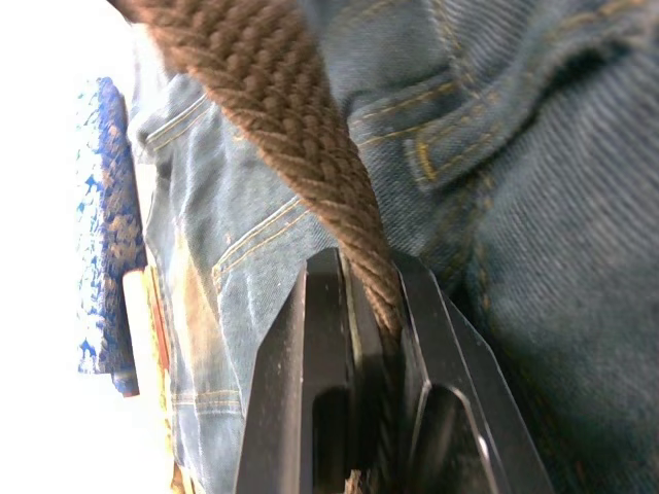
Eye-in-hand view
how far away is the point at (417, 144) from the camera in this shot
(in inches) about 4 in
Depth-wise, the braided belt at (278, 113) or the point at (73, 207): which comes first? the braided belt at (278, 113)
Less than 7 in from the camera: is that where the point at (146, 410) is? no
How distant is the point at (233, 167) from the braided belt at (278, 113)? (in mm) about 159 mm
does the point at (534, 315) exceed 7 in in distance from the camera no
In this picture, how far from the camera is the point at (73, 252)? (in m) about 0.54 m
